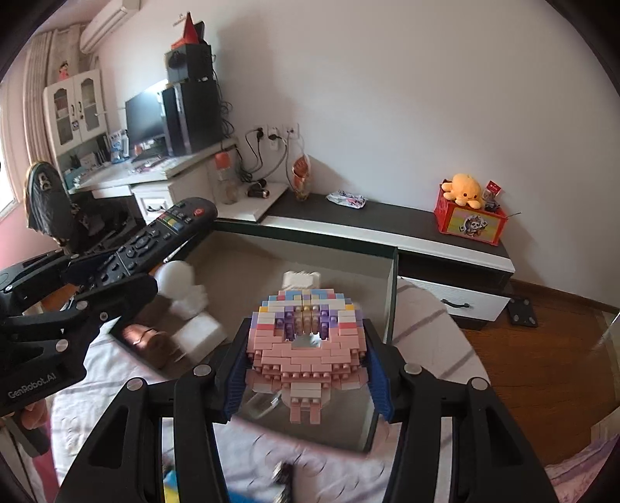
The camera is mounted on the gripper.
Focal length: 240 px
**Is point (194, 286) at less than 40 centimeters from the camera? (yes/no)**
yes

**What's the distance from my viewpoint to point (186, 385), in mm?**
I'd estimate 65 millimeters.

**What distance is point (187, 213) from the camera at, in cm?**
I'd say 13.8 centimeters.

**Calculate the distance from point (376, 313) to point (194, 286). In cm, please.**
Somewhere around 21.9 centimeters.

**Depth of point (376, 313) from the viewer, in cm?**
Roughly 27.2 centimeters from the viewpoint.

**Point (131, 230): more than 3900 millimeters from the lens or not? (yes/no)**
no

